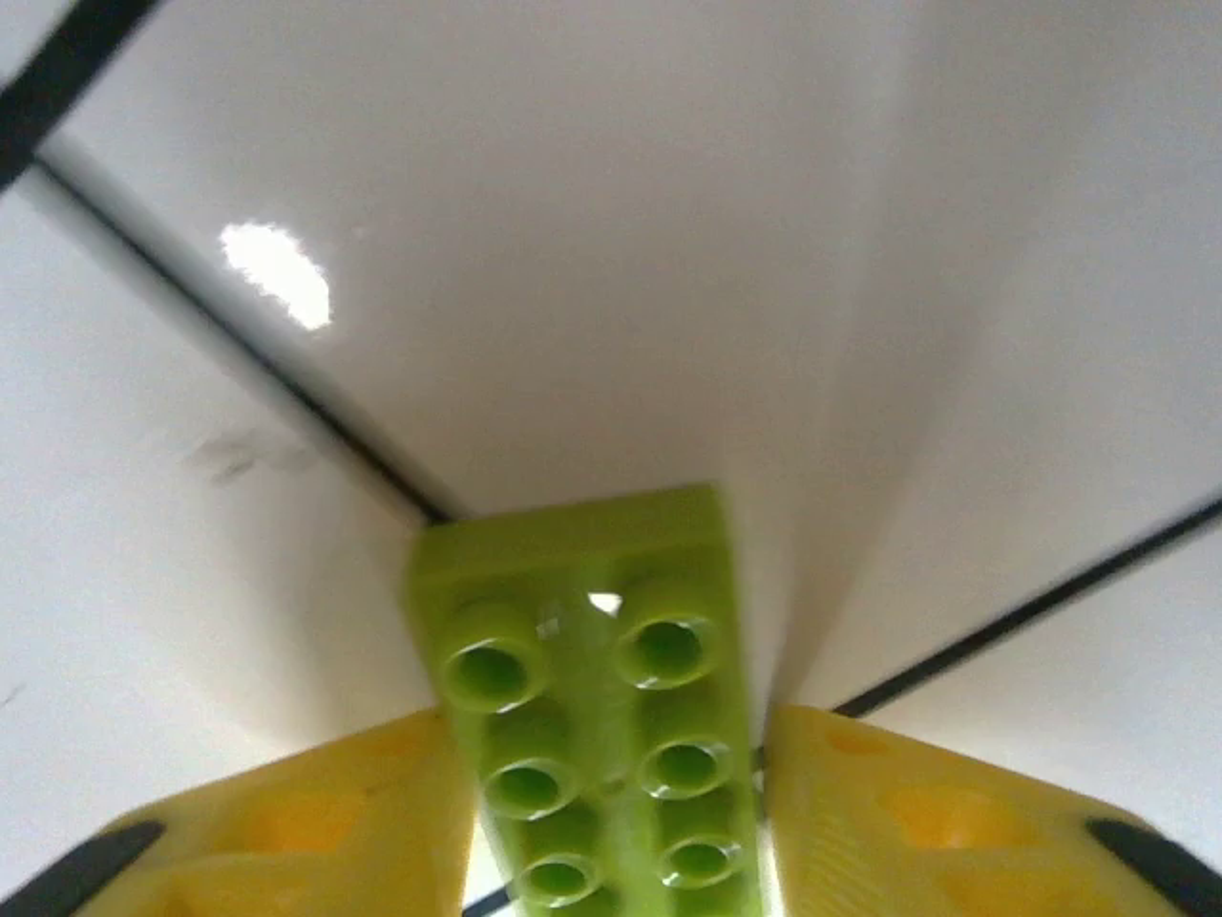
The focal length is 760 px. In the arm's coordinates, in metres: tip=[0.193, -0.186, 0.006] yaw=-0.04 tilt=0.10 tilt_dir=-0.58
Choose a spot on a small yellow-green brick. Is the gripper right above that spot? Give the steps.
Small yellow-green brick: at (573, 650)
Where the gripper would land: (618, 737)
Offset right in the picture ≈ -0.005 m
Offset up in the picture ≈ 0.022 m
Picture right, in the arm's axes = (cos(yaw), sin(yaw)) = (cos(-0.04), sin(-0.04)) = (0.999, -0.040)
Picture up, in the arm's axes = (-sin(yaw), cos(yaw)) = (0.040, 0.999)
Move = offset right × picture right + offset up × picture up = -0.005 × (0.999, -0.040) + 0.022 × (0.040, 0.999) = (-0.004, 0.022) m
New position = tip + move = (0.193, -0.186) + (-0.004, 0.022) = (0.189, -0.164) m
Distance to move = √((-0.004)² + 0.022²) = 0.022 m
Lined up (within 0.02 m)? 0.022 ≥ 0.02, so no
